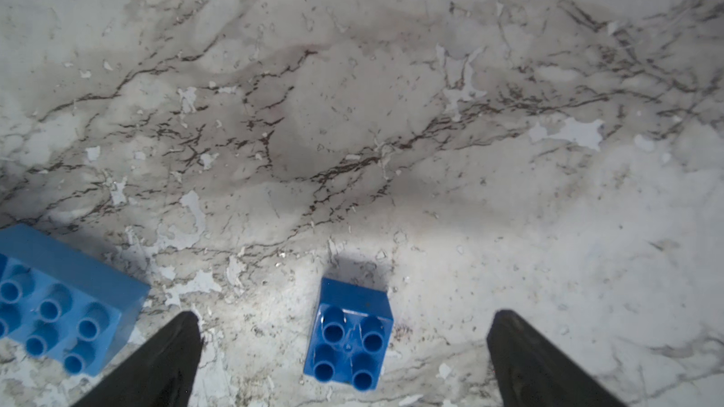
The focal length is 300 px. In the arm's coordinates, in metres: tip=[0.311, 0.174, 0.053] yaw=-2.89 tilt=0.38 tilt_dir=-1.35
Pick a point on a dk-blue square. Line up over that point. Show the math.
Dk-blue square: pixel (348, 336)
Going straight down, the gripper lands at: (338, 267)
Gap right in the image: about 0.003 m
Gap up in the image: about -0.019 m
Image right, in the arm's axes = (cos(yaw), sin(yaw)) = (cos(-2.89), sin(-2.89)) = (-0.969, -0.249)
Image up, in the arm's axes = (-sin(yaw), cos(yaw)) = (0.249, -0.969)
Move = gap right * image right + gap up * image up = 0.003 * (-0.969, -0.249) + (-0.019) * (0.249, -0.969) = (-0.008, 0.018) m
New position = tip + move = (0.311, 0.174) + (-0.008, 0.018) = (0.303, 0.192) m
Length of the move = sqrt((-0.008)^2 + 0.018^2) = 0.01970 m
Lined up before the move (within 0.02 m)? 0.01970 < 0.02, so yes
